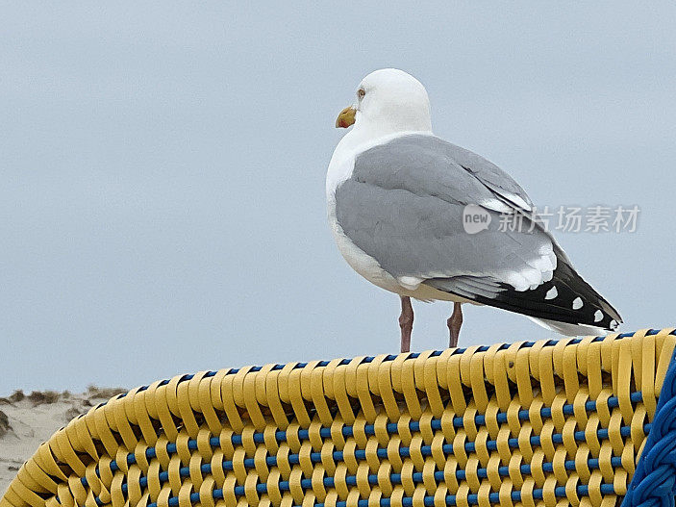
1. Width across the seagull @ (444, 221), please. Measure in centimeters.
approximately 22 centimetres
2. Depth of the seagull @ (444, 221) from the viewer? Measure in centimeters.
approximately 222 centimetres
